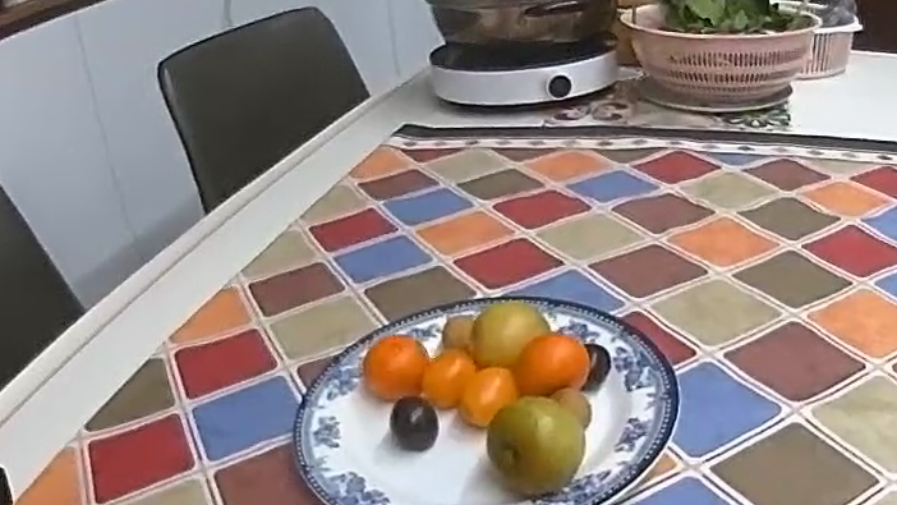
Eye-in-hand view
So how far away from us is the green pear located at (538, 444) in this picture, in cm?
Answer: Its depth is about 37.2 centimetres.
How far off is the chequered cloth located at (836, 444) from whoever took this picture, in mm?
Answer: Looks like 406 millimetres.
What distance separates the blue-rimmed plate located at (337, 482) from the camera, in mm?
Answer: Around 399 millimetres.
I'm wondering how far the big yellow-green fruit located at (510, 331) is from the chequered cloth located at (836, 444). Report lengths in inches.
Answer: It's about 7.7 inches.
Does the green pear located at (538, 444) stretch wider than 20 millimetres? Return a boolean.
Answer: true
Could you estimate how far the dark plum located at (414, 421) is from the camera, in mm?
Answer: Looks like 423 millimetres.
